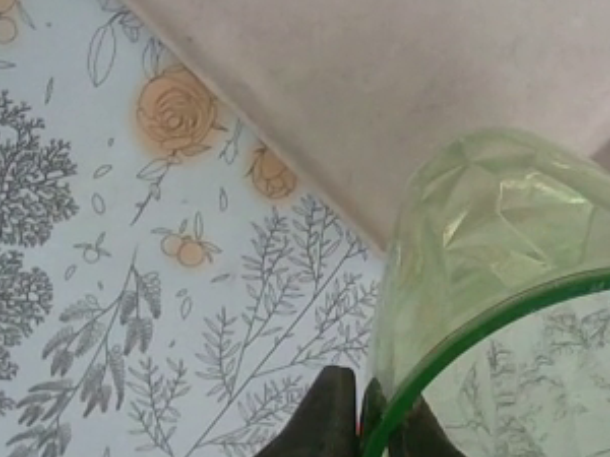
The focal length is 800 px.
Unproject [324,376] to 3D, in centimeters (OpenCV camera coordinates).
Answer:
(0.4, 2.6, 13.9)

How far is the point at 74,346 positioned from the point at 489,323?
238 mm

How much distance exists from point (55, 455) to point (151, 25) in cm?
18.0

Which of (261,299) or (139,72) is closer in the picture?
(139,72)

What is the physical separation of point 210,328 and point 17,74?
0.113m

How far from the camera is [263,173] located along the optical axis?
0.292 m

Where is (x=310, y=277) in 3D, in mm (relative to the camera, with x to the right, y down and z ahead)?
(2, 19, 305)

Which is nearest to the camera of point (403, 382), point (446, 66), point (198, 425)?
point (403, 382)

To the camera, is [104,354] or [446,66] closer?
[446,66]

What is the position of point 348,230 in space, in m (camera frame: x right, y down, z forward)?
(0.017, 0.001, 0.299)

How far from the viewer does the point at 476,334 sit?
0.108 metres

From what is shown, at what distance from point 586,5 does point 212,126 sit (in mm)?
136

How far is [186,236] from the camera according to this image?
0.300 meters

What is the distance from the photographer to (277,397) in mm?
320

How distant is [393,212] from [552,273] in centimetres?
18.0

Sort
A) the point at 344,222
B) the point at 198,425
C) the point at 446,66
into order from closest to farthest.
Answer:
the point at 446,66, the point at 344,222, the point at 198,425

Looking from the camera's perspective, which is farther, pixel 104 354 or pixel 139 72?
pixel 104 354

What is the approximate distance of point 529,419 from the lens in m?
0.170

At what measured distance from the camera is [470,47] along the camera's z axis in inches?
10.82

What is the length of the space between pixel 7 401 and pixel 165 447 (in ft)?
0.213

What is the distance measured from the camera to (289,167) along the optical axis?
0.277 m

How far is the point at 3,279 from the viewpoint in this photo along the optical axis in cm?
30.5

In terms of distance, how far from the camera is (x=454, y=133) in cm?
28.3
